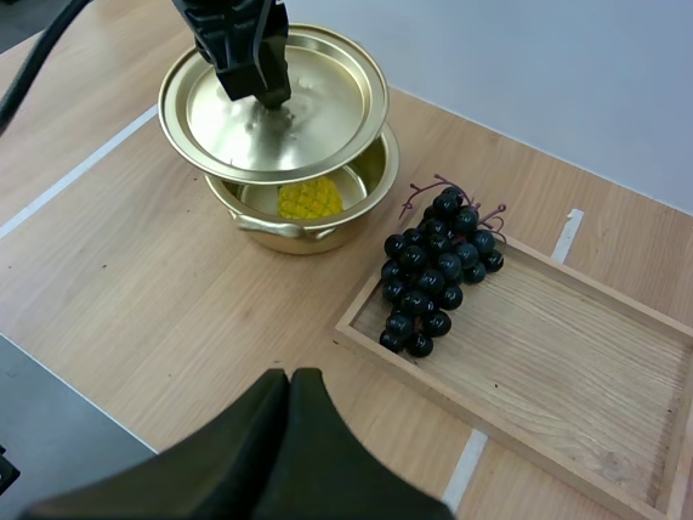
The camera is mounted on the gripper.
closer: the spot at (73, 49) or the spot at (185, 94) = The spot at (185, 94).
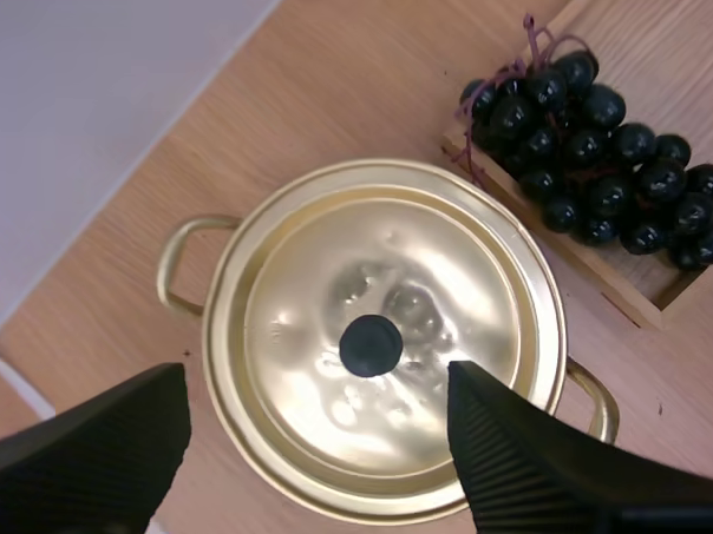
closer: the spot at (633, 112) or the spot at (181, 55) = The spot at (633, 112).
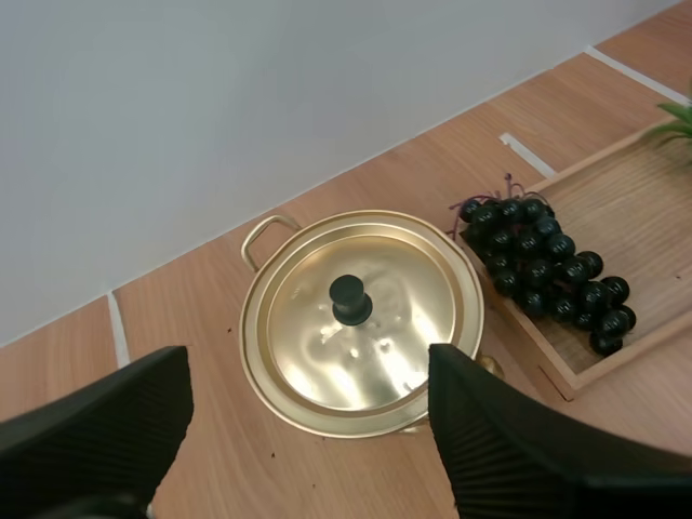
closer: the spot at (201, 440) or the spot at (88, 265) = The spot at (201, 440).
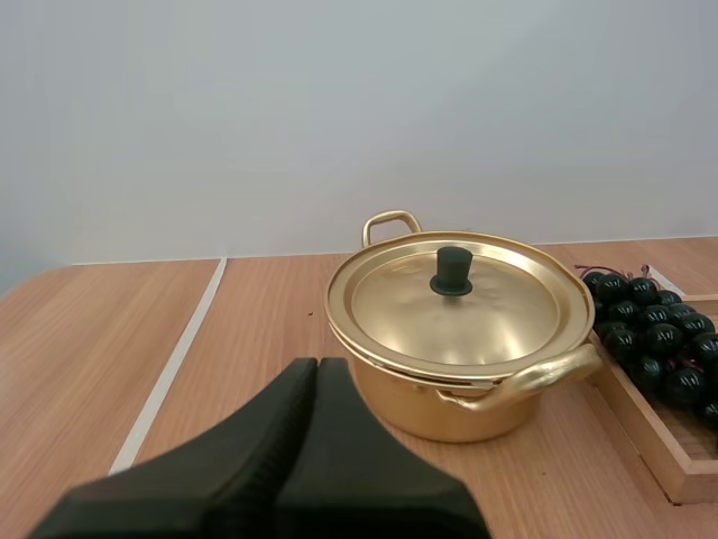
closer: the spot at (201, 69) or the spot at (121, 412) = The spot at (121, 412).
